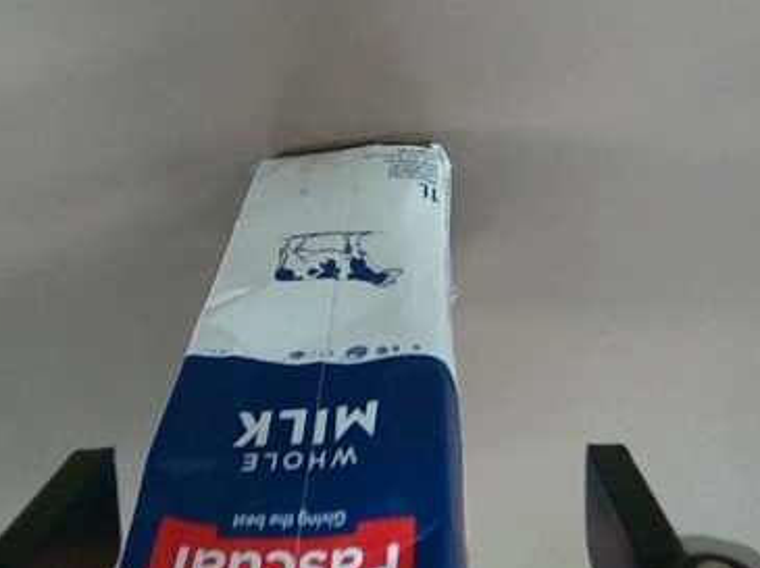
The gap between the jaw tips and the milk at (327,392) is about 0.017 m.
